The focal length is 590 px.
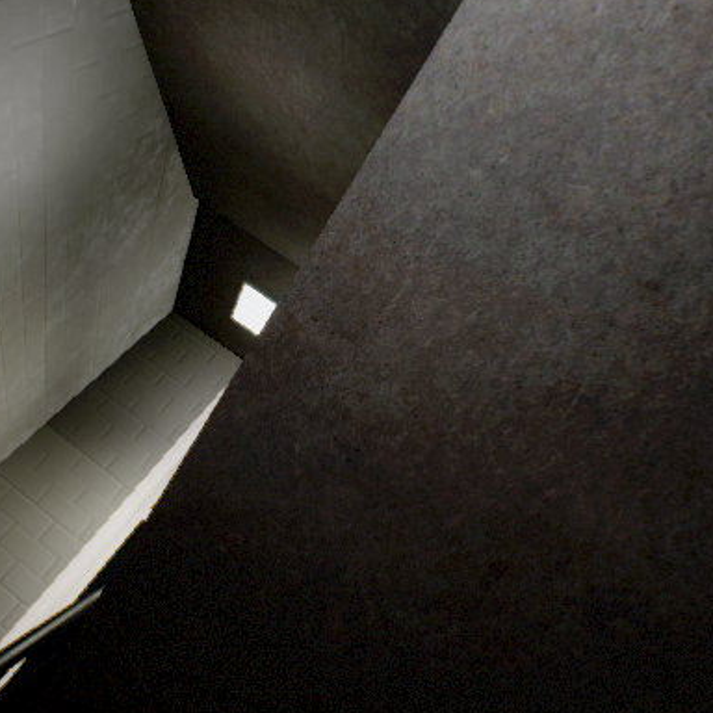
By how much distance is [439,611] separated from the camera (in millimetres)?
1405

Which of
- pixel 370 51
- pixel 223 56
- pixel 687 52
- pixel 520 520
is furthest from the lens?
pixel 223 56

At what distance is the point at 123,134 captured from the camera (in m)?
2.98

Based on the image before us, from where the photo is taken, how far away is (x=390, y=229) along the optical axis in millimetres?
1208

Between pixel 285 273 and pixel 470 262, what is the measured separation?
3.51 meters

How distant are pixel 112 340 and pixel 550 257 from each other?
165 inches

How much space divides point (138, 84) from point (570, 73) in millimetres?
2468

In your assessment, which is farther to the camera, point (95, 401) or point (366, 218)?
point (95, 401)

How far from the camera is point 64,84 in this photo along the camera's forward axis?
7.69 ft

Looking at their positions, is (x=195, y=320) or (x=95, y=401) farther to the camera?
(x=195, y=320)

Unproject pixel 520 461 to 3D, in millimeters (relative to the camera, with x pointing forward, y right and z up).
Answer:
(1285, 322, -205)

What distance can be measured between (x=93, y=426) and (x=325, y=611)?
3.74 m

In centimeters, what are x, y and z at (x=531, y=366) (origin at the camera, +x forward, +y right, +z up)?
(123, 34, -1)

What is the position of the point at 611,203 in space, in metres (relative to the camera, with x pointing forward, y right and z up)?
(1.13, 0.46, 0.28)

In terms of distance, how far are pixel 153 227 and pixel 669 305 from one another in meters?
3.59

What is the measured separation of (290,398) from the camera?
134 centimetres

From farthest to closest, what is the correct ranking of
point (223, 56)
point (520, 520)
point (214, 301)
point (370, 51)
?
point (214, 301), point (223, 56), point (370, 51), point (520, 520)

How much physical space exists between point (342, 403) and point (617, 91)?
0.79m

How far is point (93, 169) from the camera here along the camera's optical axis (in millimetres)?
2937

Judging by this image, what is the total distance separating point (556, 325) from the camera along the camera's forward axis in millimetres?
1204

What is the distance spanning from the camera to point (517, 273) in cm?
119

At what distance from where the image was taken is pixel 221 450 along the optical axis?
1403mm

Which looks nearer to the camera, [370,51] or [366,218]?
[366,218]
